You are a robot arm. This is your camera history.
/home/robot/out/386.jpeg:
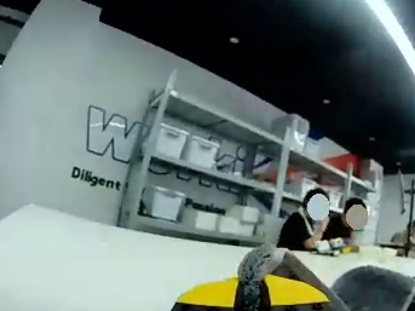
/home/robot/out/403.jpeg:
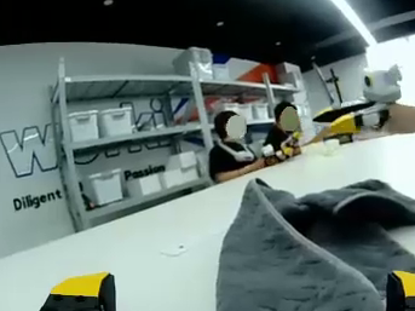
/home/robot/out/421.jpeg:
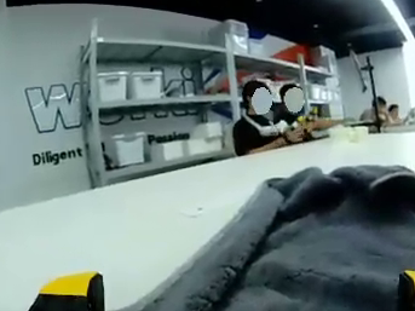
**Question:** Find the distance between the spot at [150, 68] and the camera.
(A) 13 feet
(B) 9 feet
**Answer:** B

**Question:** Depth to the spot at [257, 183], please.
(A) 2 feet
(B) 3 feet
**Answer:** A

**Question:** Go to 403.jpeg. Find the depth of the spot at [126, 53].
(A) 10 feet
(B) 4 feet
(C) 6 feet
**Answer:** A

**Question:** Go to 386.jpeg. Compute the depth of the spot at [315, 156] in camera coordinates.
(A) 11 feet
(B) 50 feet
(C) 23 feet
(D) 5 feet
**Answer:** A

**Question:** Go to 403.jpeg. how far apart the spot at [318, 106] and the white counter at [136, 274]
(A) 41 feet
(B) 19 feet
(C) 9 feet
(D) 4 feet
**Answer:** B

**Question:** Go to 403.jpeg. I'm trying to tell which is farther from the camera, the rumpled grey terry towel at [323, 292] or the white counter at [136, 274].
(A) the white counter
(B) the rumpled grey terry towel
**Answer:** A

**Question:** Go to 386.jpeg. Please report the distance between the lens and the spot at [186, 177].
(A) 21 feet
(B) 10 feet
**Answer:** B

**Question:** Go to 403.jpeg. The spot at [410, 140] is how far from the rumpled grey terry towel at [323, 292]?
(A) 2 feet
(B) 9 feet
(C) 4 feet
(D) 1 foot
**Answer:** C

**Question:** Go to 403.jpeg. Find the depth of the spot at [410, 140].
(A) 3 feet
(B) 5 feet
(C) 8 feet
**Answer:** A

